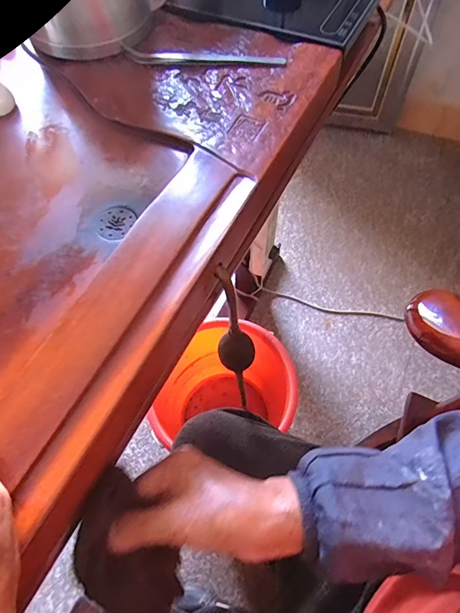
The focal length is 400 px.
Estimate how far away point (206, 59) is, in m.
0.43
